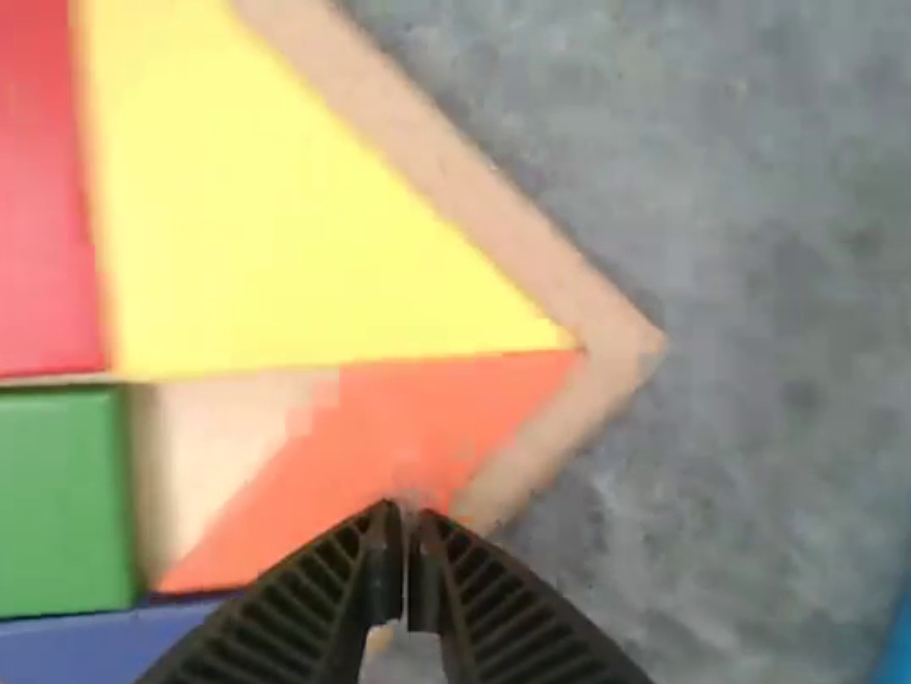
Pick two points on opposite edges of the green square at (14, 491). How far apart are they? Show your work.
True size: about 3.6 cm
Edge pixels: (9, 391), (21, 615)
Apparent size = sqrt((21 - 9)^2 + (615 - 391)^2) = 224 px
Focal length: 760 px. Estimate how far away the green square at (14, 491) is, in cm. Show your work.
Depth = focal length * true size / apparent size = 760 * 3.6 / 224 = 12.2 cm
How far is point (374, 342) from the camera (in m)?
0.117
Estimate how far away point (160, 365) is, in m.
0.114
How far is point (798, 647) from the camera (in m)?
0.149
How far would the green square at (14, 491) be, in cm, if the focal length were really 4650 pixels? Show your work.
Depth = focal length * true size / apparent size = 4650 * 3.6 / 224 = 74.7 cm
